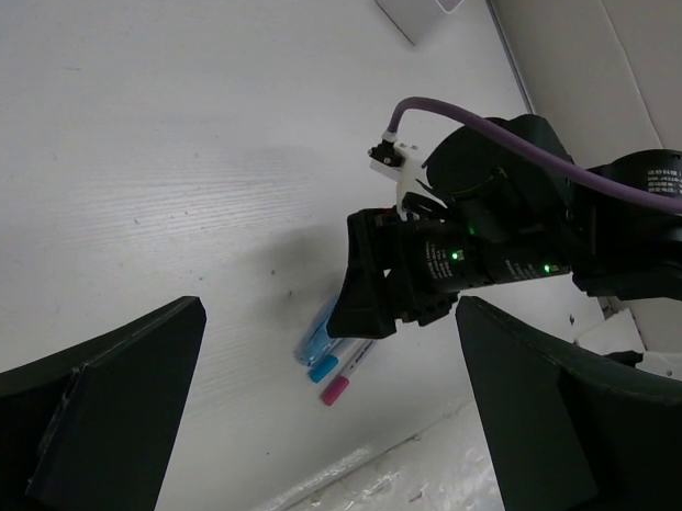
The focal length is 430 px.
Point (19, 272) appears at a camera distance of 31.5 centimetres.
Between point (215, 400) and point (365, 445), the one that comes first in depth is point (215, 400).
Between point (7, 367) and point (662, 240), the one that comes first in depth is point (662, 240).
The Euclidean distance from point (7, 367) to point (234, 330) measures 16.3 centimetres.
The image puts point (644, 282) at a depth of 23.2 centimetres.
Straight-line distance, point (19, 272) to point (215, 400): 17.7 centimetres.
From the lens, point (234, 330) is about 38.6 centimetres away.
